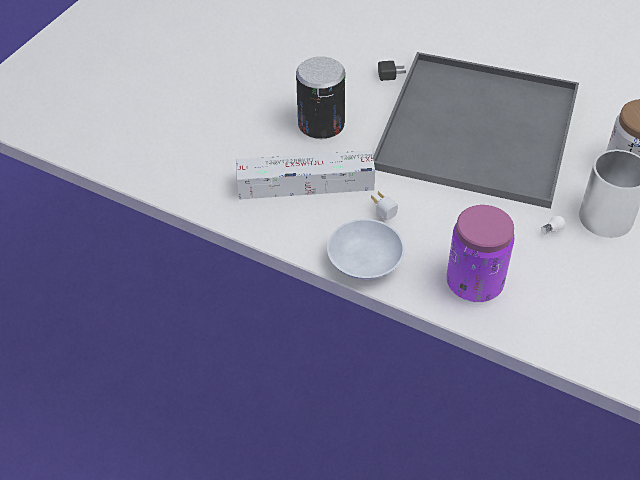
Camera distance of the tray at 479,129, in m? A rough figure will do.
1.4 m
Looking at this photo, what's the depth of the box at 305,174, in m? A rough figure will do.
1.3 m
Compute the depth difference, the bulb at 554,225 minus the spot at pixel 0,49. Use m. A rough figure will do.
-1.7 m
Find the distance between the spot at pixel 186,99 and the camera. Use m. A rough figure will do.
1.5 m
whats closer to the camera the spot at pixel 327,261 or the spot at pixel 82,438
The spot at pixel 327,261
